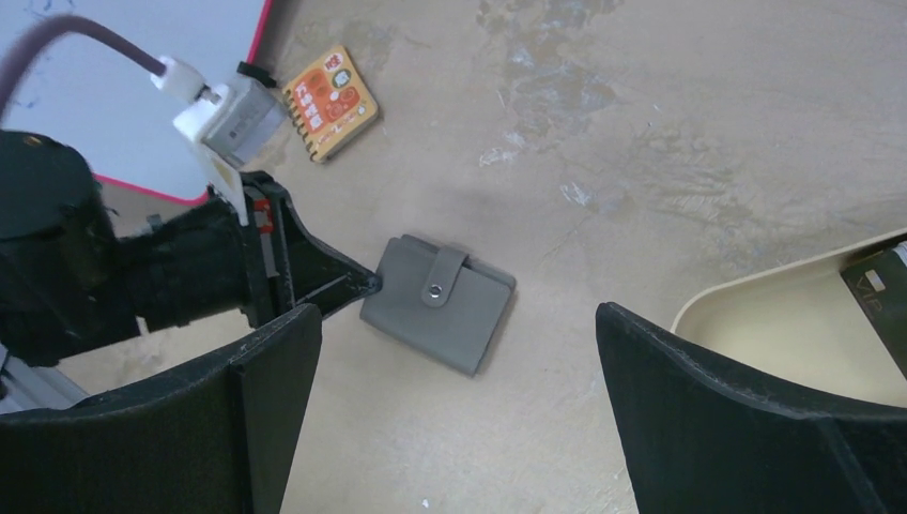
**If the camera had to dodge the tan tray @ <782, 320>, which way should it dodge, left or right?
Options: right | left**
left

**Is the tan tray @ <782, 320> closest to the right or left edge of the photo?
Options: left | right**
right

